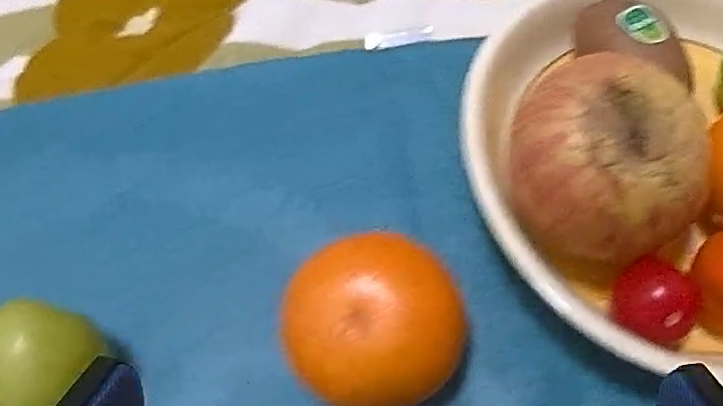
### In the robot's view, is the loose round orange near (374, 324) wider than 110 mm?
Nope

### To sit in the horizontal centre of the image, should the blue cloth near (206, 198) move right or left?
right

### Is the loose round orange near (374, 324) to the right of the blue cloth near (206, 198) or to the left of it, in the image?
right

